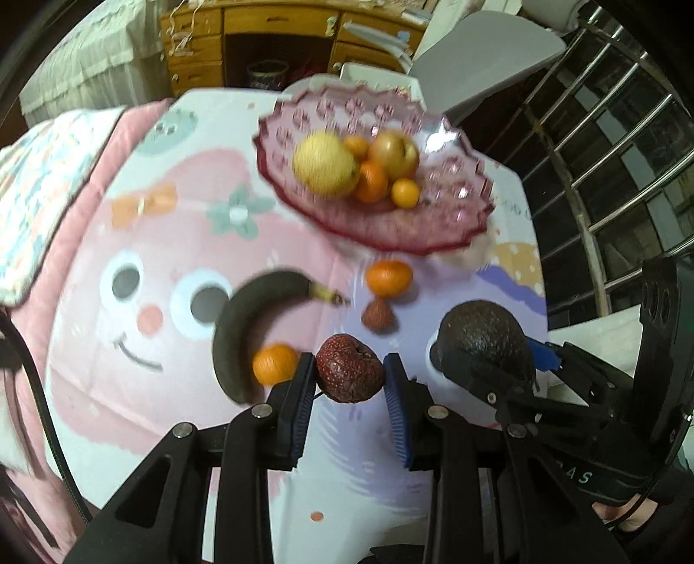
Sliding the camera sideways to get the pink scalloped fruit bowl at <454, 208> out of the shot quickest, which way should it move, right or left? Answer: left
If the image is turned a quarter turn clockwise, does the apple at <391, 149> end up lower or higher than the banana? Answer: lower
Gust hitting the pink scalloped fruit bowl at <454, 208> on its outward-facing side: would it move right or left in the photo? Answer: left
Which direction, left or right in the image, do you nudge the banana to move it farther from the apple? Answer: left
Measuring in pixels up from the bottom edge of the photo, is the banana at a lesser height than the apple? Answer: yes
